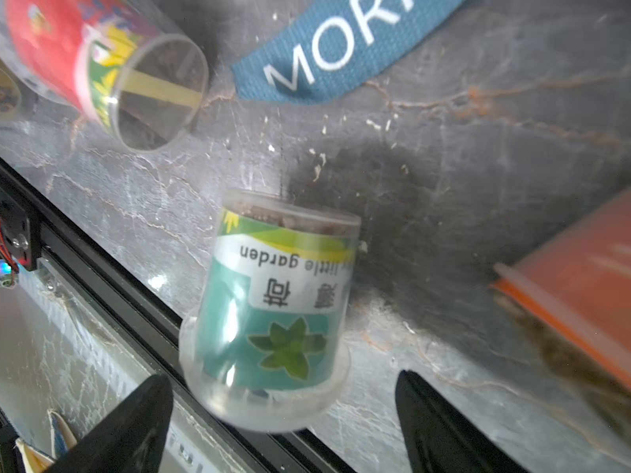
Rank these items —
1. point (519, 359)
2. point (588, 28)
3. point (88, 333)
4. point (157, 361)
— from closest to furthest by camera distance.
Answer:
1. point (588, 28)
2. point (519, 359)
3. point (157, 361)
4. point (88, 333)

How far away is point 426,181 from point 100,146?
0.217 meters

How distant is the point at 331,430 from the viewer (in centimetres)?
15.7

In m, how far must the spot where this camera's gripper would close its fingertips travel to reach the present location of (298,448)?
0.105

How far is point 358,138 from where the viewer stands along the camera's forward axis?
0.381 ft

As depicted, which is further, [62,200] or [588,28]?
[62,200]

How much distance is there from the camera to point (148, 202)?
172 mm

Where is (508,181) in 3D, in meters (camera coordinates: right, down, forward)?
(0.067, -0.018, 0.102)

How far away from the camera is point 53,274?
0.237m

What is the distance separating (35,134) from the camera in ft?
0.671

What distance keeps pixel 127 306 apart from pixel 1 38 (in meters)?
0.176

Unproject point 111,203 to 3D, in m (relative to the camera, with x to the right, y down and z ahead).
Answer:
(-0.158, -0.024, 0.186)

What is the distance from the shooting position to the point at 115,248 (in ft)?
0.644

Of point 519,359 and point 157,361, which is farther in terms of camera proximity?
point 157,361

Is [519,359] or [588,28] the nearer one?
[588,28]

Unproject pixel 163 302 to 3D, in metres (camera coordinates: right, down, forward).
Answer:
(-0.118, 0.047, 0.191)

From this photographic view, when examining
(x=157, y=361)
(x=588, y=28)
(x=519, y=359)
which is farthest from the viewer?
(x=157, y=361)

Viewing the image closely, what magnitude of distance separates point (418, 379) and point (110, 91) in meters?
0.147

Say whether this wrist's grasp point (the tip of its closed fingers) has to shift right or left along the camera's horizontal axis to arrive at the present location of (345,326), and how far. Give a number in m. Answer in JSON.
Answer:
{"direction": "right", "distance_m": 0.026}

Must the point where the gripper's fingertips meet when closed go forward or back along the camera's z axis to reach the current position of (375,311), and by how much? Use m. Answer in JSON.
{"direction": "forward", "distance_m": 0.036}

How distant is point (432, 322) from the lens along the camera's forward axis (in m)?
0.123

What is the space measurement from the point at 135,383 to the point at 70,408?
0.604 ft

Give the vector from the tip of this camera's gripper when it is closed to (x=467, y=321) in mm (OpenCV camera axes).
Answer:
(73, -18, 23)

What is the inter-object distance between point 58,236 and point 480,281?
1.089 feet

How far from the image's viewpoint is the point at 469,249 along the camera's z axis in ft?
0.366

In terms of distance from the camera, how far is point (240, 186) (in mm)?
142

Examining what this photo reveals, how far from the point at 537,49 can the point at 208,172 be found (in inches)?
5.71
